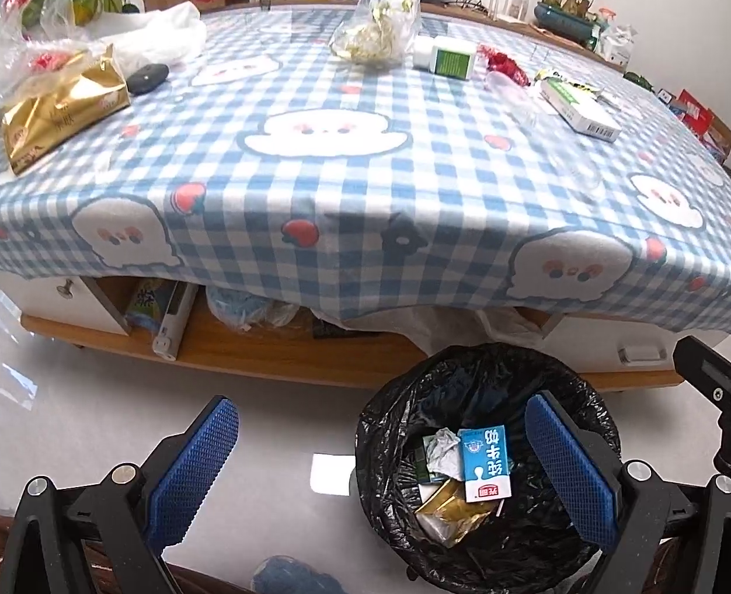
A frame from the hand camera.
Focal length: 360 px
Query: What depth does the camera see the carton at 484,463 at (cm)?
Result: 44.8 cm
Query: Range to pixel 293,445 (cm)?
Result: 55.1 cm
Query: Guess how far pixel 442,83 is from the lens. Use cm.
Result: 32.4 cm
